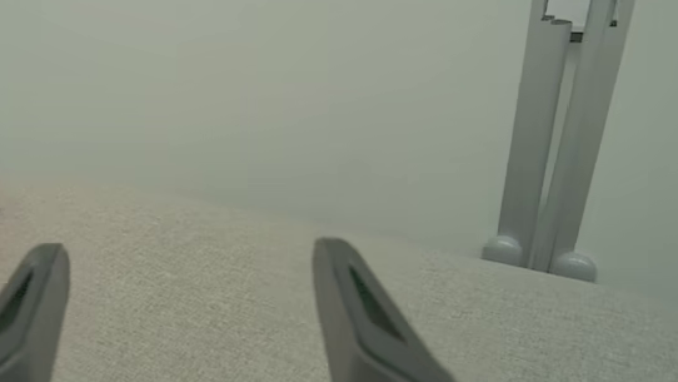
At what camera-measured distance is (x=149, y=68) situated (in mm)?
829

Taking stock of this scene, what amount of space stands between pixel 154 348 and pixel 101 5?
0.65m

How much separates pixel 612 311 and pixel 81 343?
0.30m

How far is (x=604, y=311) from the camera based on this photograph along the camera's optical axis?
393 millimetres

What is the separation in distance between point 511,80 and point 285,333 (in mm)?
425

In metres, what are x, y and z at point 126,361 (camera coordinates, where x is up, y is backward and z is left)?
(-0.090, -0.307, 0.108)

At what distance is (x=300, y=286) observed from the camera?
0.39 meters

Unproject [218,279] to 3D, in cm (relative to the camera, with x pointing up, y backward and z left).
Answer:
(-5.7, -38.8, 7.4)

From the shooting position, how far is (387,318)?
0.322 ft

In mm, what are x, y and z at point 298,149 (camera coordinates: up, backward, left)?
(51, -788, 50)

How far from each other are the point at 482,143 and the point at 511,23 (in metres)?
0.12

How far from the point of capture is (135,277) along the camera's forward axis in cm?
38.4

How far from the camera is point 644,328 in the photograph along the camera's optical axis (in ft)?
1.25

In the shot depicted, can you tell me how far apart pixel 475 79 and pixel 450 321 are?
0.38 m

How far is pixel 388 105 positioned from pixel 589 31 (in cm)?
19.6

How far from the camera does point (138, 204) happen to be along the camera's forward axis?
0.50m

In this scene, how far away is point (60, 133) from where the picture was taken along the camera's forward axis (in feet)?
3.09

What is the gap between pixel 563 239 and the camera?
2.328ft
